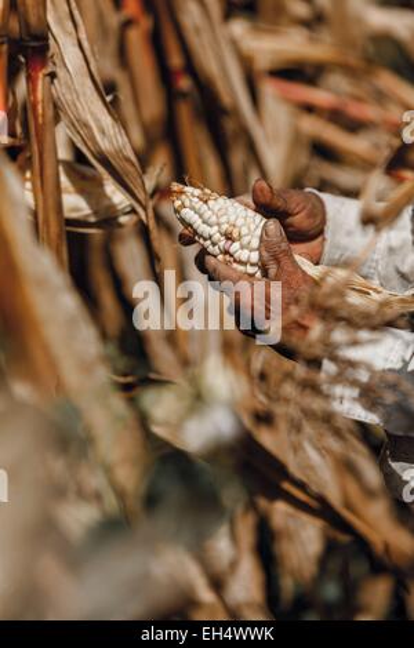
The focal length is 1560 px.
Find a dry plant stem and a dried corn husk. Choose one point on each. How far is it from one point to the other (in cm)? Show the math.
Dry plant stem: at (334, 104), depth ≈ 258.0 cm
Dried corn husk: at (89, 199), depth ≈ 187.6 cm
Offset in the image plane ≈ 41.3 cm
Depth offset = 258.0 − 187.6 = 70.4 cm
Straight-line distance = √(offset in the image plane² + depth offset²) = √(41.3² + 70.4²) = 81.6 cm
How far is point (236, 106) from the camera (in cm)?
226.3
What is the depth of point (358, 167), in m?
2.686
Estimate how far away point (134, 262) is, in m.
2.257
